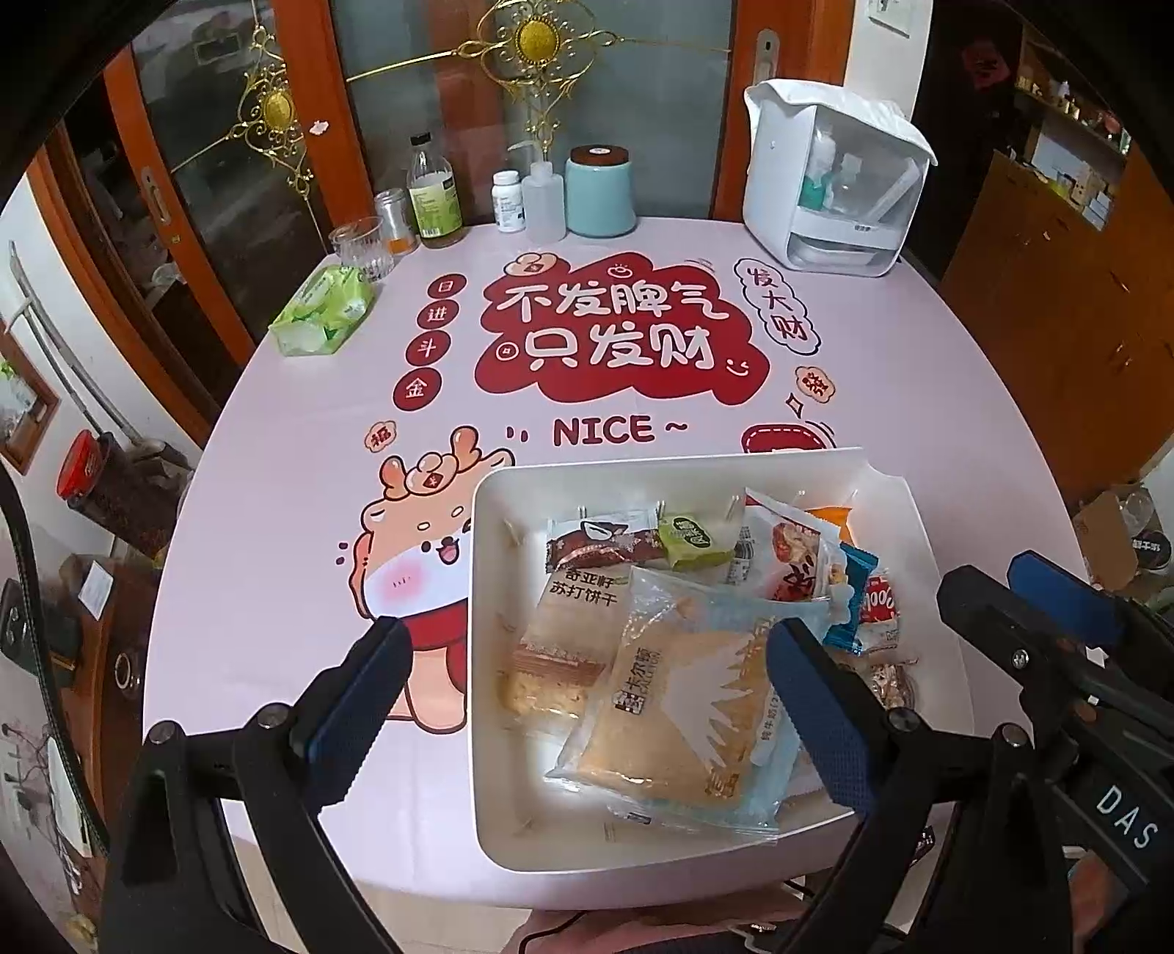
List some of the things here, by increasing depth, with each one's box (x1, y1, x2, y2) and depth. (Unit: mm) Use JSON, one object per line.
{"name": "packaged bread", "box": [547, 568, 830, 830], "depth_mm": 211}
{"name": "white plastic tray", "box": [469, 448, 973, 873], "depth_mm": 240}
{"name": "blue snack packet", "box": [824, 542, 878, 655], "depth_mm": 262}
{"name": "red snack packet", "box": [856, 570, 900, 652], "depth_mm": 263}
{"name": "packaged bread", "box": [501, 564, 631, 735], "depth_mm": 269}
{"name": "green snack packet", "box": [658, 514, 733, 572], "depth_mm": 302}
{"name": "green snack packet", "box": [269, 265, 373, 356], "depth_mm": 484}
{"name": "glass bottle", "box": [407, 132, 466, 249], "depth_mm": 514}
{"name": "clear pump bottle", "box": [522, 161, 566, 246], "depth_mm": 528}
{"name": "teal canister", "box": [564, 145, 636, 238], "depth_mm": 535}

